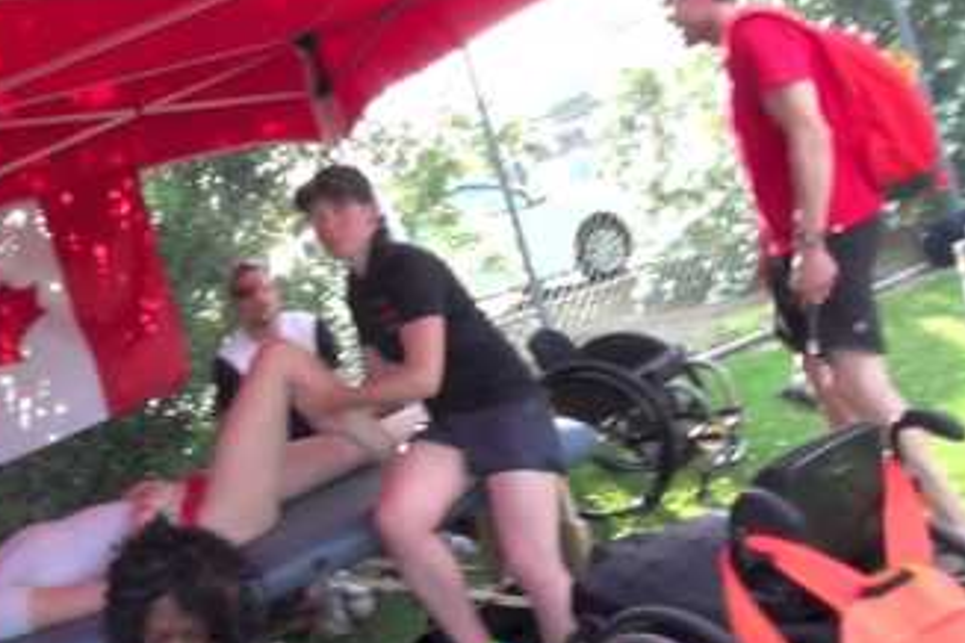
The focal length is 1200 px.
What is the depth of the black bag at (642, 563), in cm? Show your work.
Endpoints: (576, 582), (722, 582)
Real span: about 30.1 cm
Apparent span = 722 - 576 = 146 px
Distance from the camera = focal length * real span / apparent span = 1200 * 30.1 / 146 = 247.4 cm
